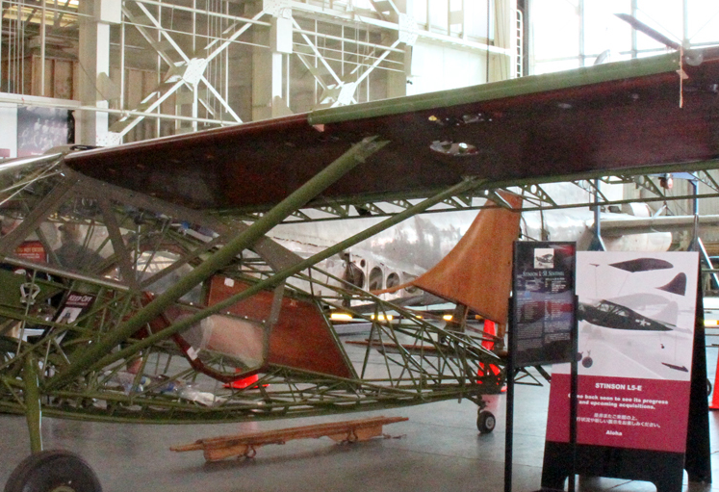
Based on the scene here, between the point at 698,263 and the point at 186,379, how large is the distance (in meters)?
3.70

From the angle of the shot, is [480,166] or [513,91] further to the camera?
[480,166]

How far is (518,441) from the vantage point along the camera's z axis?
10011 mm

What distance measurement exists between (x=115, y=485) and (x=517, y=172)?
3754 mm

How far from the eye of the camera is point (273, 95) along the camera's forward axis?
97.0 feet

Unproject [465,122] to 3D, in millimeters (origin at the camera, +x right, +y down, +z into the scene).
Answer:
(610, -711, 6137)

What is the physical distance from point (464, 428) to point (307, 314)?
3534 mm

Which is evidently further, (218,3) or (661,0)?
(661,0)

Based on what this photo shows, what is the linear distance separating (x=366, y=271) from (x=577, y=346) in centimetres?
1342

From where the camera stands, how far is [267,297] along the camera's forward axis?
7.61 metres

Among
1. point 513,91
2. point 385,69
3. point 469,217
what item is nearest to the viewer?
point 513,91

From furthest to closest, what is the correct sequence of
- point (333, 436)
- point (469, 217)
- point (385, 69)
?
point (385, 69) → point (469, 217) → point (333, 436)

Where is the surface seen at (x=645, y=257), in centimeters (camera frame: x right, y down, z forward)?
(209, 9, 778)

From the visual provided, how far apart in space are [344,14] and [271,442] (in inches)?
939

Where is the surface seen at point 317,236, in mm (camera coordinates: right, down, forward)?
(-861, -189, 21184)

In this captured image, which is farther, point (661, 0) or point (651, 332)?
point (661, 0)

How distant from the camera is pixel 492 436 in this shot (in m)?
10.2

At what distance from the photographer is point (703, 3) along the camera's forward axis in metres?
35.7

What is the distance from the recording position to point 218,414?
711 centimetres

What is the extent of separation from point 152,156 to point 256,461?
320 centimetres

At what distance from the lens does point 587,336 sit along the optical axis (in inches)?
311

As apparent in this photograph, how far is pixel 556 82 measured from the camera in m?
5.46

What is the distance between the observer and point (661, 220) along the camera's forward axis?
79.7 ft
